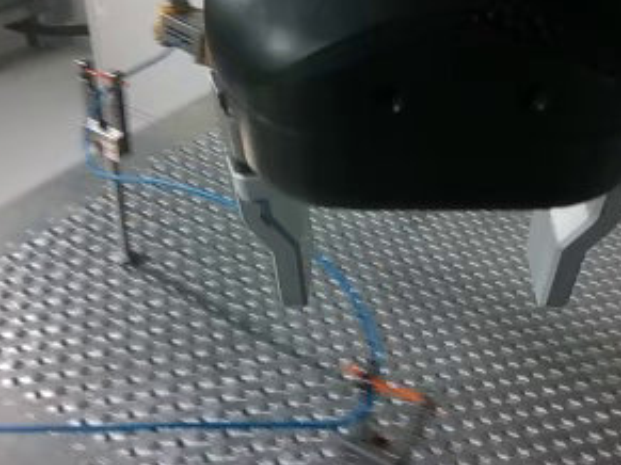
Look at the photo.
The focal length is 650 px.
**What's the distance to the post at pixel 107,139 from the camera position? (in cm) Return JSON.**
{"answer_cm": 46.1}

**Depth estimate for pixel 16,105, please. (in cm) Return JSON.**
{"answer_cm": 205.6}

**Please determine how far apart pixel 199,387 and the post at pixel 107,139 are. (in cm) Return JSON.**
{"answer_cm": 18.1}

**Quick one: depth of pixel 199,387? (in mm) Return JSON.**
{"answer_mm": 456}

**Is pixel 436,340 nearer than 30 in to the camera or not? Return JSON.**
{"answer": true}

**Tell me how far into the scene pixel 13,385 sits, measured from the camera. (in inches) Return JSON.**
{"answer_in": 17.6}

